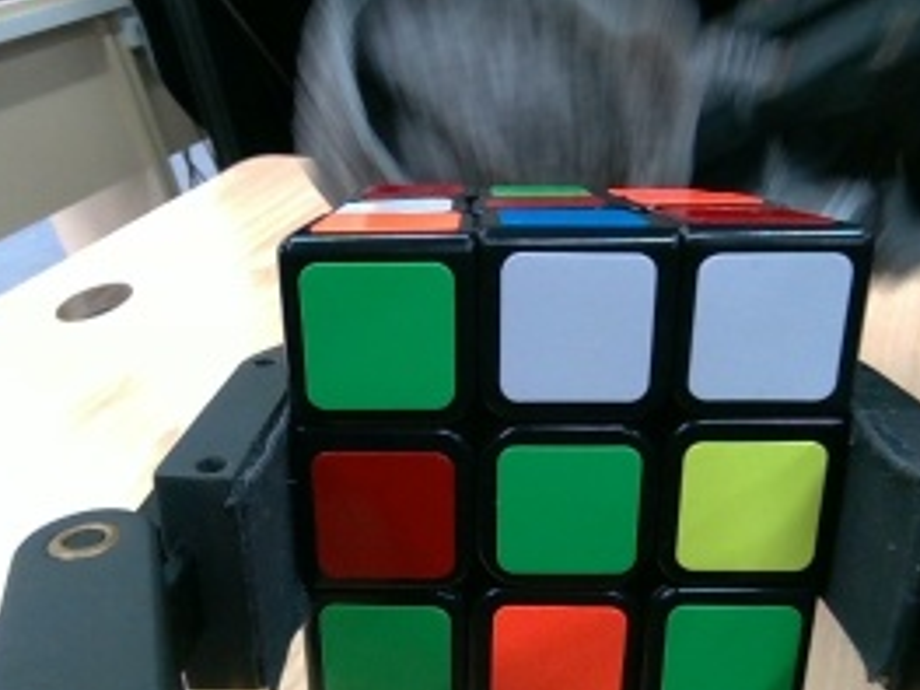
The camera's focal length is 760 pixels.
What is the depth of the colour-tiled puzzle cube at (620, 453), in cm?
8.4
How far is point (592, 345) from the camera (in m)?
0.080
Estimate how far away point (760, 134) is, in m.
0.159
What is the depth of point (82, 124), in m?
1.601
